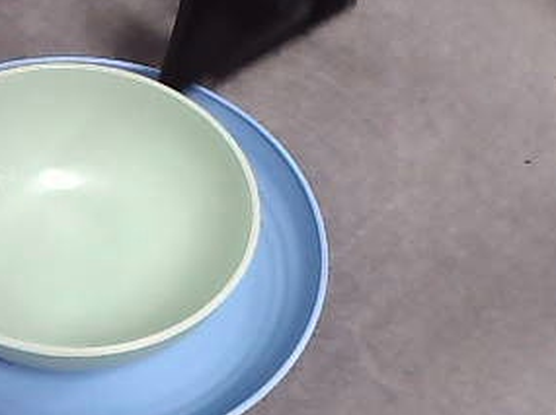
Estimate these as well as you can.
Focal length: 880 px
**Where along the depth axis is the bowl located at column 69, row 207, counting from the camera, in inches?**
The depth is 16.3 inches.

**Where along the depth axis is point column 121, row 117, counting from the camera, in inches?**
The depth is 16.3 inches.

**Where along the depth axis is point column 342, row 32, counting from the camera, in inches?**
The depth is 20.7 inches.

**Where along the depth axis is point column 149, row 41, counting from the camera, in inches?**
The depth is 19.4 inches.

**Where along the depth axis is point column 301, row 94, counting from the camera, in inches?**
The depth is 19.3 inches.

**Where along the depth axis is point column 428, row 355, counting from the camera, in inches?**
The depth is 16.1 inches.

